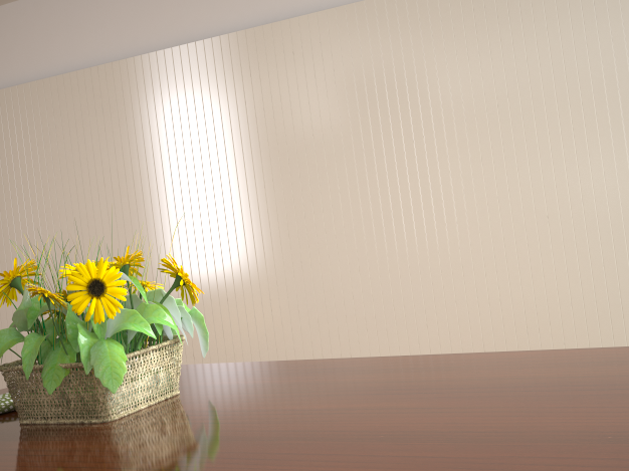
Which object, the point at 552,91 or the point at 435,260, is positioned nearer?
the point at 552,91

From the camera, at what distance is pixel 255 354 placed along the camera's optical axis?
14.7 ft

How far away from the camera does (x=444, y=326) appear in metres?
3.99

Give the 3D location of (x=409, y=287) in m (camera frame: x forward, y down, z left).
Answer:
(4.06, 0.24, -0.43)

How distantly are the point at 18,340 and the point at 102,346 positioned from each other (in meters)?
0.16

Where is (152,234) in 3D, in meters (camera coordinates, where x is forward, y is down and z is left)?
(4.75, -0.01, 0.86)

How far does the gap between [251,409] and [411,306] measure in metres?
2.93

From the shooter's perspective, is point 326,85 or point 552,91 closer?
point 552,91

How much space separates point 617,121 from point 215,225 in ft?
6.70

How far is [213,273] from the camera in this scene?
458cm

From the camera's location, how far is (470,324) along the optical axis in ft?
12.9

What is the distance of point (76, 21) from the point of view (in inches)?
196

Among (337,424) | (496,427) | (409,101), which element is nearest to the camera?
(496,427)

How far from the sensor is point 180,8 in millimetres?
4626

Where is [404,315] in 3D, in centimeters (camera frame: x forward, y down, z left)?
(408, 37, -41)

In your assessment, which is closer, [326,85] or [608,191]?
[608,191]

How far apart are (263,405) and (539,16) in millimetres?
2903

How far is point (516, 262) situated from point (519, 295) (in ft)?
0.47

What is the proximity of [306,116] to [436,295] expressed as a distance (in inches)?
41.3

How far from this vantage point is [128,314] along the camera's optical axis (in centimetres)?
123

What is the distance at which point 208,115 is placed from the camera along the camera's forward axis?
4.51 meters

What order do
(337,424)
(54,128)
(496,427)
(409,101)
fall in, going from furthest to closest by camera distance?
(54,128), (409,101), (337,424), (496,427)

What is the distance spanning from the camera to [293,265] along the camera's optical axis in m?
4.34
